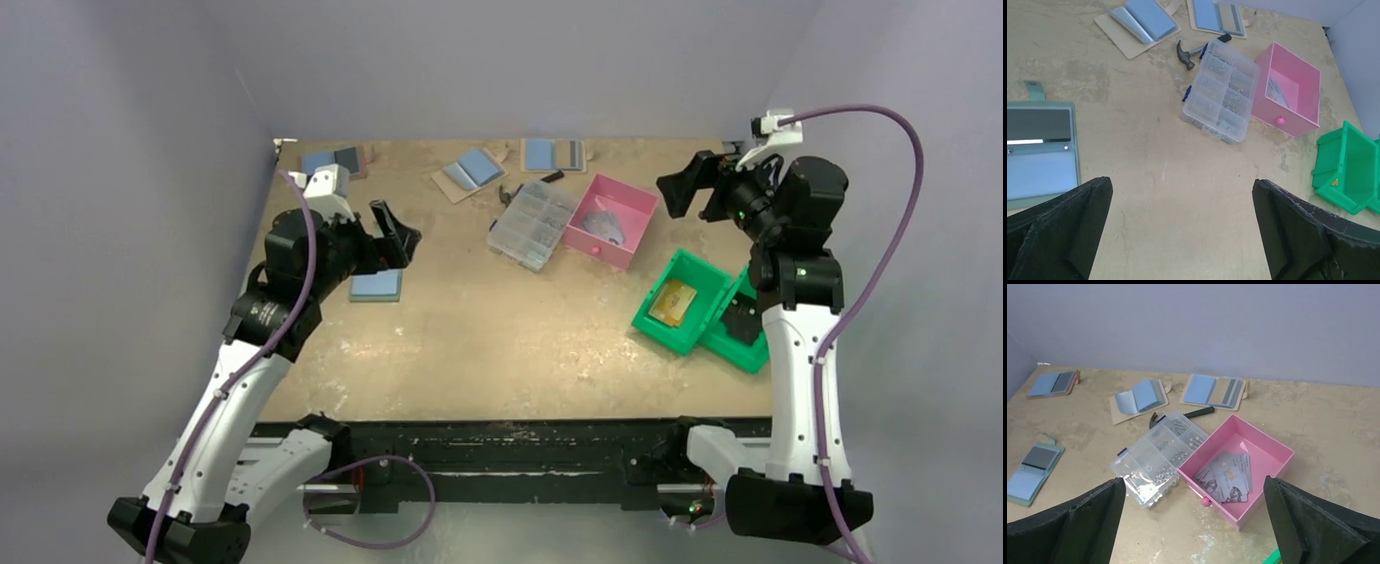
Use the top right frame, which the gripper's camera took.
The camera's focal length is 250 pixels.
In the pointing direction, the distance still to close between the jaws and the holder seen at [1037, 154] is 14.7 cm.
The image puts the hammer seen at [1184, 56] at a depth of 53.3 cm.
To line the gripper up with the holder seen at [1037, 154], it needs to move 22.2 cm left.
